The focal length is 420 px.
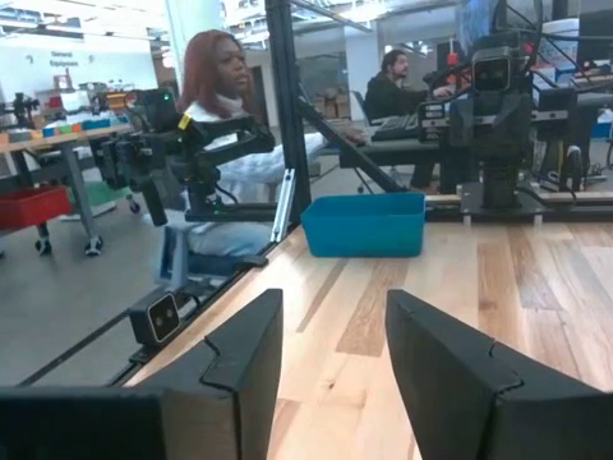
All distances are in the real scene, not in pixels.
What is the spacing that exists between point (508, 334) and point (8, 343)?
2.503 metres

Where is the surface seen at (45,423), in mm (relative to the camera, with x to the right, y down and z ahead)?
(-23, 17, 35)

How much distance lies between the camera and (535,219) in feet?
2.199

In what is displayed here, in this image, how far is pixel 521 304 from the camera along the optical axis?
1.496 feet

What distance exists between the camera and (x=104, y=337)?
205.5cm

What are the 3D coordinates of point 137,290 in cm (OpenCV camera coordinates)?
(-106.2, 38.0, 256.3)

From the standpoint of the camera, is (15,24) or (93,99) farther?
(15,24)

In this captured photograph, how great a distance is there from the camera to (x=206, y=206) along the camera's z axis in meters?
0.903

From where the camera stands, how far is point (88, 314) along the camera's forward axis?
7.575 feet

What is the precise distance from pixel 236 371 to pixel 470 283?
0.502 meters

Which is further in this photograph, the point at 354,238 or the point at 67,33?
the point at 67,33

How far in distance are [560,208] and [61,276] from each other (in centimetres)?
313.1

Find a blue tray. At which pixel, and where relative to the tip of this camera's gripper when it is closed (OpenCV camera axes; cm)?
(363, 224), offset (7.4, -2.7, 49.8)

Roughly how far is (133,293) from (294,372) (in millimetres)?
2400

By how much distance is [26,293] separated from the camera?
2.705 m

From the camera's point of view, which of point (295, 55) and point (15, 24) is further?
point (15, 24)

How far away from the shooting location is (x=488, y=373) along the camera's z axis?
0.208 feet

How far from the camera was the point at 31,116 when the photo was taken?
3.069m
